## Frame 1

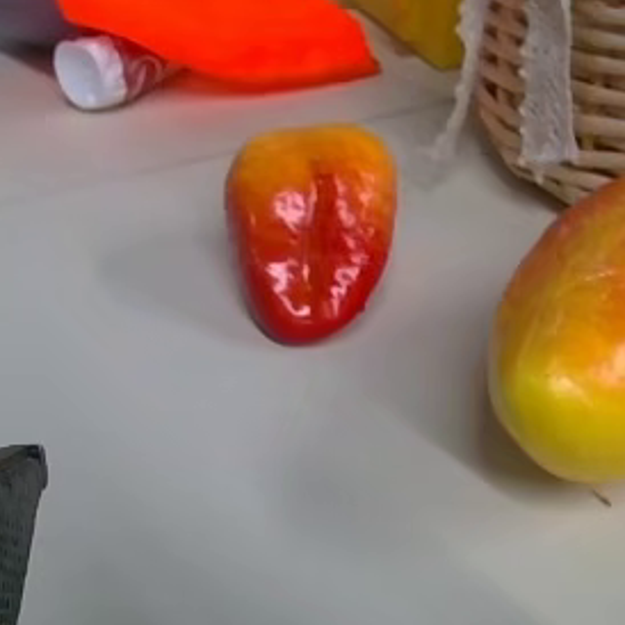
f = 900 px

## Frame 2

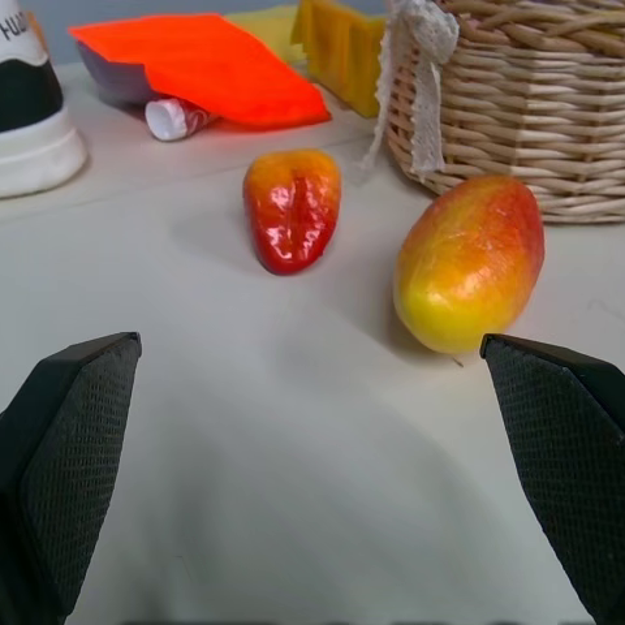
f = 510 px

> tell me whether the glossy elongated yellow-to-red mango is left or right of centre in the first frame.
Right.
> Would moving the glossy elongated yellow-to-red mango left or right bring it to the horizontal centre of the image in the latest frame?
Left.
